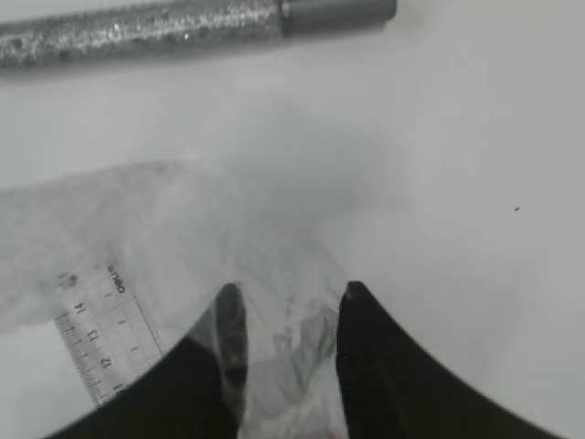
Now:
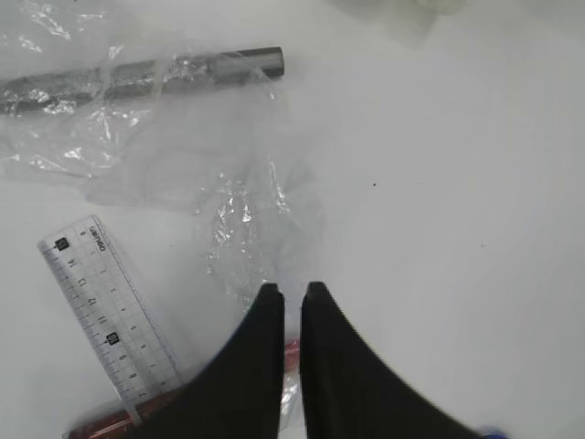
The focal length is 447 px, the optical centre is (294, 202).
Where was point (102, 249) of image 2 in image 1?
[121, 291]
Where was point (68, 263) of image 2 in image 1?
[74, 308]
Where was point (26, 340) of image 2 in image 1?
[21, 405]
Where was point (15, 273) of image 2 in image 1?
[6, 315]
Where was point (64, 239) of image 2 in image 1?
[71, 273]
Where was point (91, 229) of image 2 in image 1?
[108, 260]
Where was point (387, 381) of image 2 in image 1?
on the gripper
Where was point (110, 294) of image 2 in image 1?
[130, 352]
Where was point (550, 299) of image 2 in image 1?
out of view
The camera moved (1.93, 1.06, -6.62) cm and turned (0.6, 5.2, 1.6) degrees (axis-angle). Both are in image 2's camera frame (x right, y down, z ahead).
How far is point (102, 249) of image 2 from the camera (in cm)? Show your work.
Match in image 1: (121, 291)
Lens distortion: small
Corrected for the turn = (121, 291) rotated by (-0.6, -5.2, -1.6) degrees = (75, 305)
Parallax in y = 305 − 249 = 56 px
Pixels from centre = 305 − 202 = 103 px
Depth = (focal length × move down − pixels from centre × move ahead) / parallax = (447 × 1.06 − 103 × (-6.62)) / 56 = (473.82 − (-681.86)) / 56 = 1155.68 / 56 = 20.6 cm
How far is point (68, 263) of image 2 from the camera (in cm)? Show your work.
Match in image 1: (74, 308)
Lens distortion: small
Corrected for the turn = (74, 308) rotated by (-0.6, -5.2, -1.6) degrees = (24, 326)
Parallax in y = 326 − 263 = 63 px
Pixels from centre = 326 − 202 = 124 px
Depth = (focal length × move down − pixels from centre × move ahead) / parallax = (447 × 1.06 − 124 × (-6.62)) / 63 = (473.82 − (-820.88)) / 63 = 1294.7 / 63 = 20.6 cm
